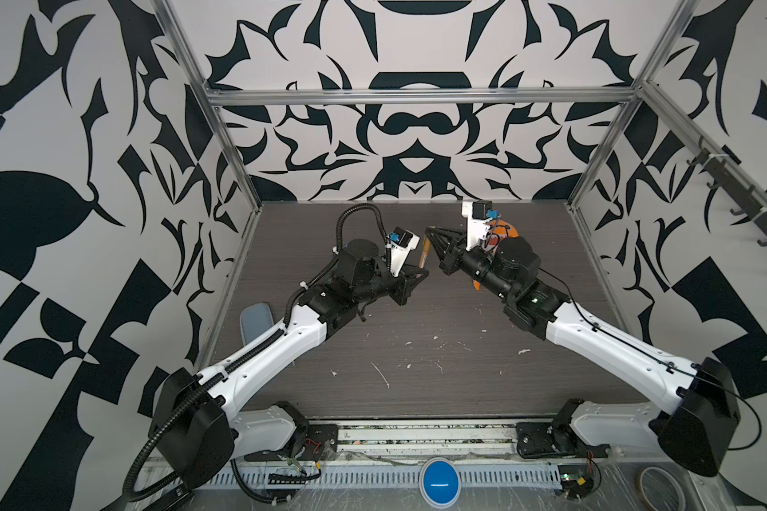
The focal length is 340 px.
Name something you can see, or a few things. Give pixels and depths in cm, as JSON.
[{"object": "grey blue pencil case", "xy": [251, 315], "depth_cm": 92.4}, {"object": "orange shark plush toy", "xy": [501, 229], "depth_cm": 104.3}]
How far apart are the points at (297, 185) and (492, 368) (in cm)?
90.0
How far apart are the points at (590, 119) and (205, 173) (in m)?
1.169
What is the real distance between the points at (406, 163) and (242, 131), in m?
0.541
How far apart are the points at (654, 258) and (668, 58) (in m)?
0.518
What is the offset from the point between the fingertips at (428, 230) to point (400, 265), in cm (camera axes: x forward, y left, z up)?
-4.4, 5.9, -7.0
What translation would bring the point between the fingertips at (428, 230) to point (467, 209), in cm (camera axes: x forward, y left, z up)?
-8.8, -6.4, 3.8
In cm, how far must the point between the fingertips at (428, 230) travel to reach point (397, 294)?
14.6
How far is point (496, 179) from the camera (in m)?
1.241
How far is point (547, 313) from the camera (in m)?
0.538
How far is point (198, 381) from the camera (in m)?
0.422
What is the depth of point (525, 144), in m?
1.113
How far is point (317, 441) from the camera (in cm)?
74.6
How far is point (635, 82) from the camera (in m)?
0.947
